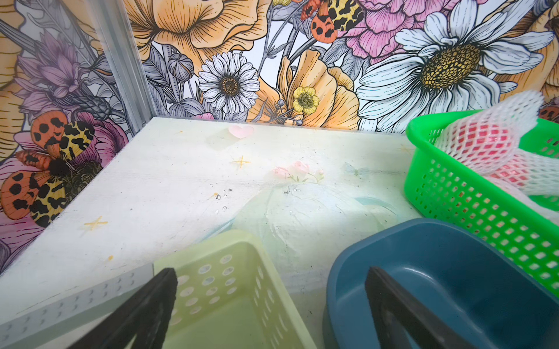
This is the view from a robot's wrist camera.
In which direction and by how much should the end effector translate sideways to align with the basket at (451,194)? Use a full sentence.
The sideways correction needed to align the end effector with the basket at (451,194) is 0.192 m to the right.
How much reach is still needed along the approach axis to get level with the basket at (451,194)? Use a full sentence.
Looking down the gripper's axis, the fingertips are behind the basket at (451,194) by 0.114 m.
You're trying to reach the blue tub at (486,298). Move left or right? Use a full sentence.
The blue tub at (486,298) is positioned to the gripper's right.
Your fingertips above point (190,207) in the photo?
No.
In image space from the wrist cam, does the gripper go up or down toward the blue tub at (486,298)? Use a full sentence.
Going by the hand-eye camera, the hand must shift toward the blue tub at (486,298) down.
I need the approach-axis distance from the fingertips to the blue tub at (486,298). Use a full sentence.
For the fingertips to be even with the blue tub at (486,298), the arm must advance 0.040 m.
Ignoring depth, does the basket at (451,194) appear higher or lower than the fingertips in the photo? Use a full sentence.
The basket at (451,194) is higher in the photo.
